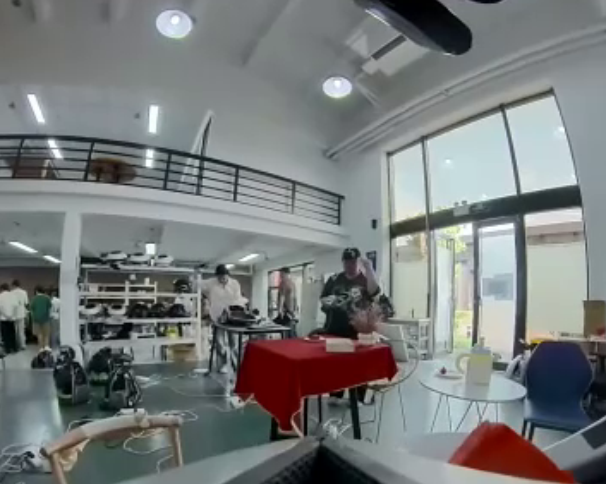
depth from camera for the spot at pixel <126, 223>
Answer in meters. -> It's 3.991 m away.
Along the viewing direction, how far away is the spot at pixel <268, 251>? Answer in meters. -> It's roughly 6.350 m from the lens.
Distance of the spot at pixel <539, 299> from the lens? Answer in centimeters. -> Roughly 285.0 cm from the viewpoint.
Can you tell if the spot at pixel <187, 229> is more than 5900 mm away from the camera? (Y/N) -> N.
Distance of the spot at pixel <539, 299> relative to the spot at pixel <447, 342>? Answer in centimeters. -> Around 170.6 cm, point to point.
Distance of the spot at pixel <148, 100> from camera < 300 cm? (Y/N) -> N.
